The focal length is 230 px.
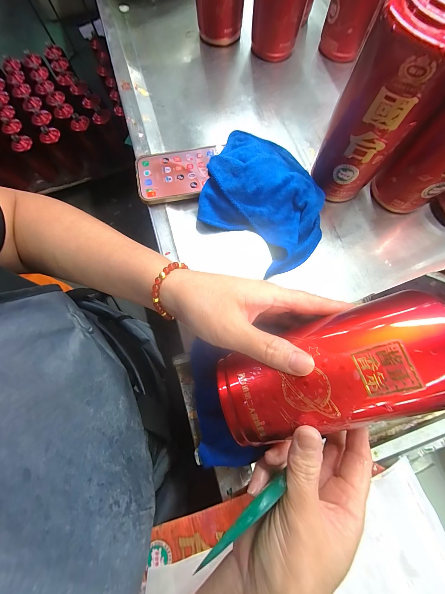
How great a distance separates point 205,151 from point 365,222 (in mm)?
244

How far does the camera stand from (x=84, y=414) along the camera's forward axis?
7.35 inches

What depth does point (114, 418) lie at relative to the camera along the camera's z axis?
21.1 centimetres

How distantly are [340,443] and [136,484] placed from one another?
185 mm

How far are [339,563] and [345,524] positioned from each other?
2.0 centimetres

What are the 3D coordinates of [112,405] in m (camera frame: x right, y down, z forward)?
(-0.102, 0.101, 0.212)

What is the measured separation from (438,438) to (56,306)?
400 mm

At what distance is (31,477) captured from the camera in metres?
0.143

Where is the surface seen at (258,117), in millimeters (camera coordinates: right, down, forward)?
(55, -278, 353)

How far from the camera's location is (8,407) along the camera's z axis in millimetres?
145

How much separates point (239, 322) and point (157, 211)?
0.226 metres

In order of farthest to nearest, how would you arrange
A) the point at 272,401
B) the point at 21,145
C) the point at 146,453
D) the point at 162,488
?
the point at 21,145 > the point at 162,488 > the point at 146,453 > the point at 272,401

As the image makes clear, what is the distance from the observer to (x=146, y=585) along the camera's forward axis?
20.7cm

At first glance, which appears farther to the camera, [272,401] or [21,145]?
[21,145]

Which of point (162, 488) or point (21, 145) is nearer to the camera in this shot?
point (162, 488)

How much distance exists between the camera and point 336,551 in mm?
141

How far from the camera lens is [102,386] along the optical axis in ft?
0.674

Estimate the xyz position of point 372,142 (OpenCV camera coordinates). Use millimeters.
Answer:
(146, -150, 220)

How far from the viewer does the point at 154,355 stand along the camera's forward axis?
35.0 centimetres

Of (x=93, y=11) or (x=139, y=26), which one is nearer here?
(x=139, y=26)

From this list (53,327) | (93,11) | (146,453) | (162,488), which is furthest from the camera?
(93,11)

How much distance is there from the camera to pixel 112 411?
211 millimetres

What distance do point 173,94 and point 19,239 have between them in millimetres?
334
